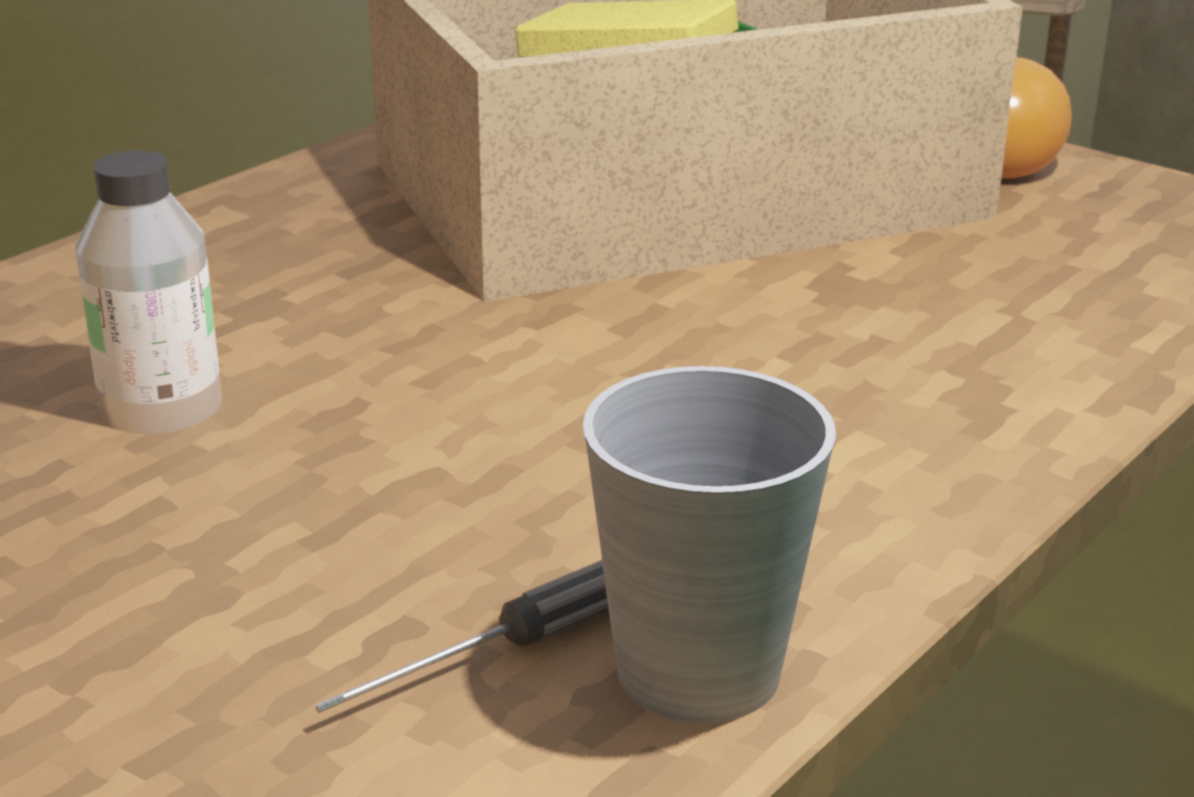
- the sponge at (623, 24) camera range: 0.95m
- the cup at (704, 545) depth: 0.56m
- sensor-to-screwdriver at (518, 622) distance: 0.63m
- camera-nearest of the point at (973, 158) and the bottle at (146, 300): The bottle at (146, 300)
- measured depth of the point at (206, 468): 0.75m
